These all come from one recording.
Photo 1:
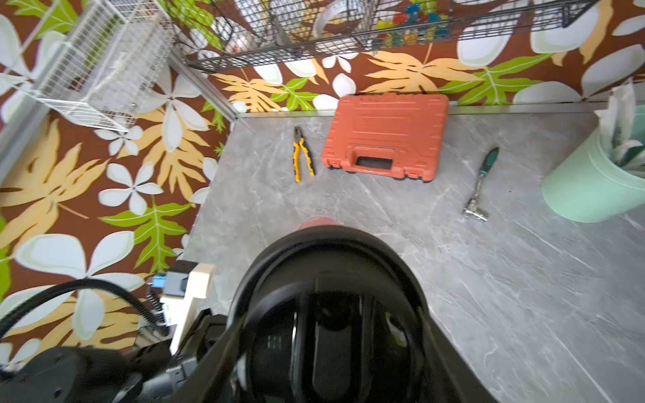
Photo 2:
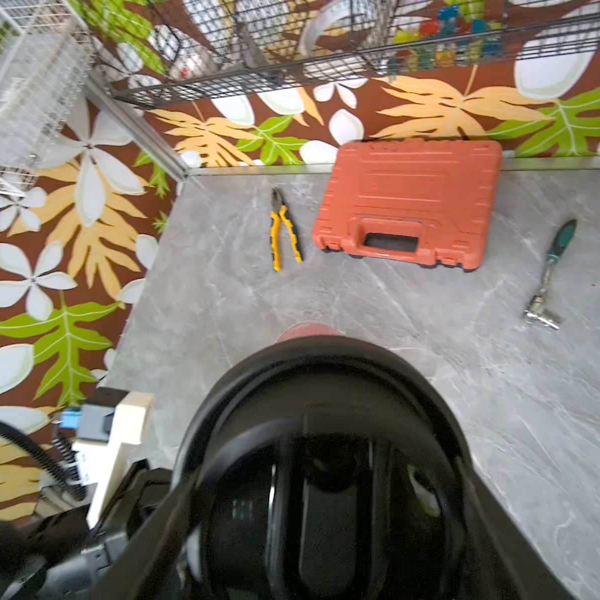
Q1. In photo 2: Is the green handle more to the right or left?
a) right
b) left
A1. a

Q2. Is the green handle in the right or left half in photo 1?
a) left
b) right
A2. b

